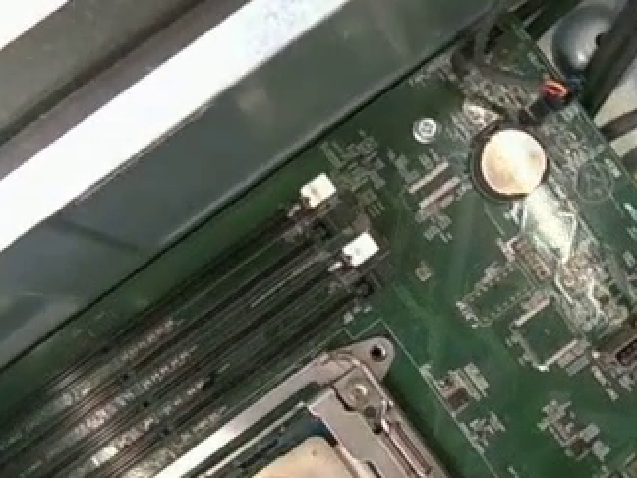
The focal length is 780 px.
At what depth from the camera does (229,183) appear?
217 millimetres

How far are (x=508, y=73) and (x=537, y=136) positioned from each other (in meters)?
0.021

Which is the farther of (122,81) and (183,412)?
(183,412)

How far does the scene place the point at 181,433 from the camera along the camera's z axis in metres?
0.231

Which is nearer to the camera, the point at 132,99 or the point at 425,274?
the point at 132,99

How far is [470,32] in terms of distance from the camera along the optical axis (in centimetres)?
24.4

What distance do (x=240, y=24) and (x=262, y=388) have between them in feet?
0.520

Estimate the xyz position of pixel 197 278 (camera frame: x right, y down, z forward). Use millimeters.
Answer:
(-36, 12, 234)

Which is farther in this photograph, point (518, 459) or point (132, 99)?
point (518, 459)

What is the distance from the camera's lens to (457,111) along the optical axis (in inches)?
9.63

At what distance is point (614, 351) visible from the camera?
0.230m

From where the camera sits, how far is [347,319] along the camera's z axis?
23.8 centimetres

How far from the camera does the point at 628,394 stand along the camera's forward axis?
241 mm

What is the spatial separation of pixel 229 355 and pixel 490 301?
0.081m

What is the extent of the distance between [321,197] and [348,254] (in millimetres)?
18

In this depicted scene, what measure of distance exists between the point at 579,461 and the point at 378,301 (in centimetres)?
7.9

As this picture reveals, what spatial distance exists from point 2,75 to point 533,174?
18.1 centimetres

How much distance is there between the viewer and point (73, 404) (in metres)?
0.230

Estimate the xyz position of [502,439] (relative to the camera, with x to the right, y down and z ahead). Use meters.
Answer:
(0.056, 0.062, 0.238)

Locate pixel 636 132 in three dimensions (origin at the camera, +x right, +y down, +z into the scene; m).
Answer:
(0.104, -0.035, 0.263)

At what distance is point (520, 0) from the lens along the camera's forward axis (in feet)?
0.816
